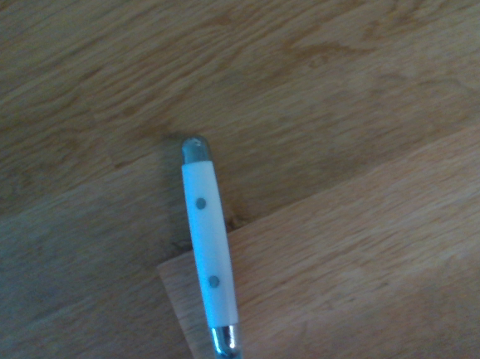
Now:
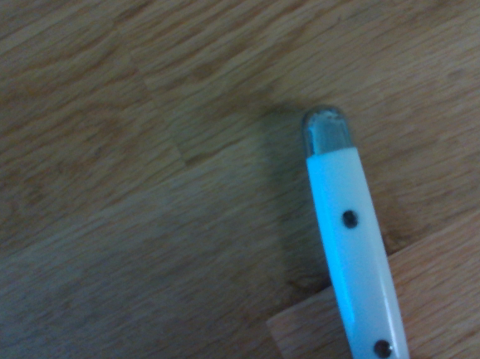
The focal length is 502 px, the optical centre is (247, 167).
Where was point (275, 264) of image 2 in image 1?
[164, 231]
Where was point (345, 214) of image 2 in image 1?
[197, 200]
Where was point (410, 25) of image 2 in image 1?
[258, 86]
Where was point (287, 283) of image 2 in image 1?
[171, 243]
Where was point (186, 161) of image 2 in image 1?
[115, 166]
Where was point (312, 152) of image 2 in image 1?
[184, 162]
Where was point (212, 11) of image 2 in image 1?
[137, 75]
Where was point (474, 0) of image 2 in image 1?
[300, 71]
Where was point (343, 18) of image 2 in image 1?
[217, 81]
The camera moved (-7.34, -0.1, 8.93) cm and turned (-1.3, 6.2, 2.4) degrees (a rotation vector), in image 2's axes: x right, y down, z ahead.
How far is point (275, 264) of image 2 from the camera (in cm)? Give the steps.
In image 1: (164, 231)
Lens distortion: small
Without the rotation = (164, 231) rotated by (1.3, -6.2, -2.4) degrees = (110, 225)
Disparity in x = 110 - 275 = -165 px
Pixels from centre = 110 - 247 = -137 px
Depth = (focal length · move right - pixels from centre · move ahead) / disparity = (502 · (-7.34) - (-137) · 8.93) / (-165) = (-3684.68 - (-1223.41)) / (-165) = -2461.27 / (-165) = 14.9 cm
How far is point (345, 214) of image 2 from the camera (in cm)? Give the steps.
In image 1: (197, 200)
Lens distortion: small
Without the rotation = (197, 200) rotated by (1.3, -6.2, -2.4) degrees = (143, 192)
Disparity in x = 143 - 345 = -202 px
Pixels from centre = 143 - 247 = -104 px
Depth = (focal length · move right - pixels from centre · move ahead) / disparity = (502 · (-7.34) - (-104) · 8.93) / (-202) = (-3684.68 - (-928.72)) / (-202) = -2755.96 / (-202) = 13.6 cm
